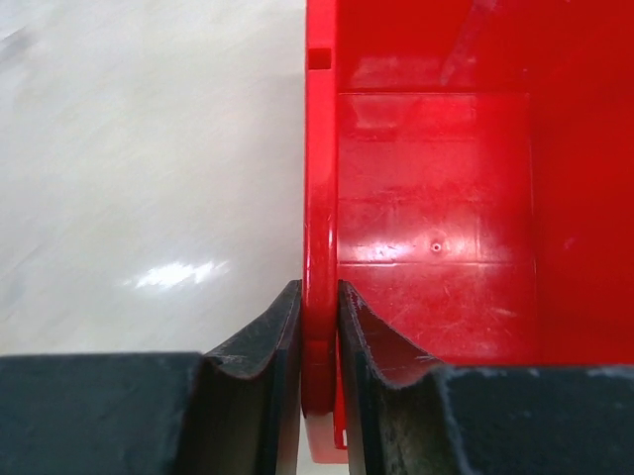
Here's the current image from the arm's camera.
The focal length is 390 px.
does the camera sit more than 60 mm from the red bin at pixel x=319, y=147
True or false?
true
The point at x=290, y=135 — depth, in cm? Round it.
about 20 cm
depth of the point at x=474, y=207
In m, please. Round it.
about 0.19 m
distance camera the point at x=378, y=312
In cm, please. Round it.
about 19 cm
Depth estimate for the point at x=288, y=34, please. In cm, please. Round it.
about 20 cm
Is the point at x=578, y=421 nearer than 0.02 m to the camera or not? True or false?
false
